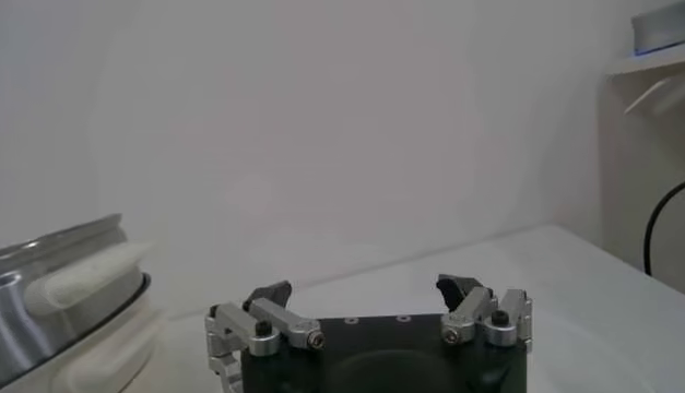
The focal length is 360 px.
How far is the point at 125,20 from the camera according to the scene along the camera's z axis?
540 mm

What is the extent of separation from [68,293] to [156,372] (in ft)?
0.439

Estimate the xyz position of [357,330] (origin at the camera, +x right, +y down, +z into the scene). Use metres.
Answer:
(0.007, 0.058, 0.155)

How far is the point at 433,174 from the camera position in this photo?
0.565m

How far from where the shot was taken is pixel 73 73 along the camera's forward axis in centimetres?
56.5

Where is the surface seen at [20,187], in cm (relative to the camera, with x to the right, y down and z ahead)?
(-55.7, -1.6, 62.1)

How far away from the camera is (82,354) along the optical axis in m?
0.259

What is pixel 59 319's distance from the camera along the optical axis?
256 mm

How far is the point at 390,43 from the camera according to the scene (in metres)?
0.518

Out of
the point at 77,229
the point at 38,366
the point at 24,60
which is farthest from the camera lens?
the point at 24,60

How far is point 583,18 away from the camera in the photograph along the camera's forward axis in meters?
0.490

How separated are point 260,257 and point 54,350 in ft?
1.241

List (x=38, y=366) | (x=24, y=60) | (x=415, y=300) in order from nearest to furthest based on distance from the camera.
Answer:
(x=38, y=366), (x=415, y=300), (x=24, y=60)

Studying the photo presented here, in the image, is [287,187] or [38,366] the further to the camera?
[287,187]

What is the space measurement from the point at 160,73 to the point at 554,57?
58.4 centimetres

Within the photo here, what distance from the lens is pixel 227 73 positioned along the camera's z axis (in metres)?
0.548

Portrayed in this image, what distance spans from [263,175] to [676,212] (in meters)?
0.617

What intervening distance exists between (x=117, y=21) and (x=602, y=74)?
2.342 ft

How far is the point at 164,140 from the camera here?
581 millimetres

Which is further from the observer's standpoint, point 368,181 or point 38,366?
point 368,181

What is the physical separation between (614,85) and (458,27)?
0.777 feet

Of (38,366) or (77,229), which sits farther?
(77,229)

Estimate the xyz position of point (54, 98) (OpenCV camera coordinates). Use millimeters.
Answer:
(-462, -156, 577)
